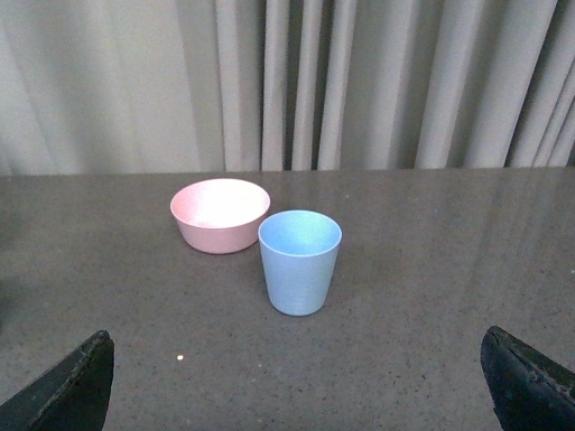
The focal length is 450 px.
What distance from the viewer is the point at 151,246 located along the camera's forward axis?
53.4cm

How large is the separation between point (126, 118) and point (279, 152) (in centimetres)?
24.5

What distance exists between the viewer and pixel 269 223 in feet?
1.42

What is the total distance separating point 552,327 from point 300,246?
249 mm

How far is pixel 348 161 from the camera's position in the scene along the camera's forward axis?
742mm

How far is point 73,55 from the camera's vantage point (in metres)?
0.63

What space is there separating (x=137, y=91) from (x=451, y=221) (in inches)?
19.01

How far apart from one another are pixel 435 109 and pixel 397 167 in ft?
0.37

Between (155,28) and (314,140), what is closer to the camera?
(155,28)

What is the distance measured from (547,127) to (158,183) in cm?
59.6

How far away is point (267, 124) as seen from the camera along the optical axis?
0.68 meters

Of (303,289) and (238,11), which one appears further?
(238,11)

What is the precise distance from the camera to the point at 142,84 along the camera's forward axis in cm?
65.5

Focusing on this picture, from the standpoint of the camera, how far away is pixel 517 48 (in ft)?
2.07

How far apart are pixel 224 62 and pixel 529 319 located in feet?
1.59

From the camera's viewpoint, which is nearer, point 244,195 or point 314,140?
point 244,195

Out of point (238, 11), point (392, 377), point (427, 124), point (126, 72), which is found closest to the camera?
point (392, 377)

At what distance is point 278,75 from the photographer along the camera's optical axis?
631 mm

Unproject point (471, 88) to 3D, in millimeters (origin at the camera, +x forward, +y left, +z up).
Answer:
(684, -270, 186)

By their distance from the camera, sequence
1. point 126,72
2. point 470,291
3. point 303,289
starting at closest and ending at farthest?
point 303,289 → point 470,291 → point 126,72

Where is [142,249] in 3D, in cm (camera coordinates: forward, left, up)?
(53.2, 17.6, -4.1)

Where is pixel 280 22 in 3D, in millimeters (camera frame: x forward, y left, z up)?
(589, 10, 248)

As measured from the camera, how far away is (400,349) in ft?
1.31
